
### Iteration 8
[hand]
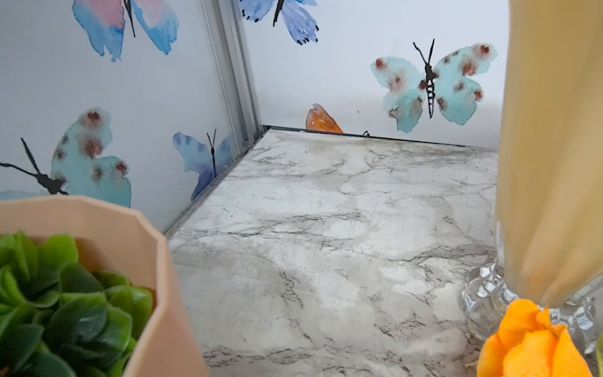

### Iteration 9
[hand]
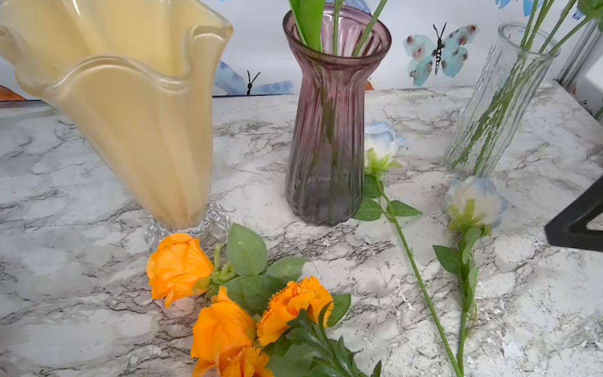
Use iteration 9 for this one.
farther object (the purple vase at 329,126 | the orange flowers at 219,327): The purple vase.
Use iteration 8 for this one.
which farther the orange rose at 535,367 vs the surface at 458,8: The surface at 458,8.
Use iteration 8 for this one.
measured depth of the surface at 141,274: 6.5 inches.
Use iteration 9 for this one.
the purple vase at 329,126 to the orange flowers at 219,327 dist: 8.2 inches.
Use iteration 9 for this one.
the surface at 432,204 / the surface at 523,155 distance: 9.0 inches.
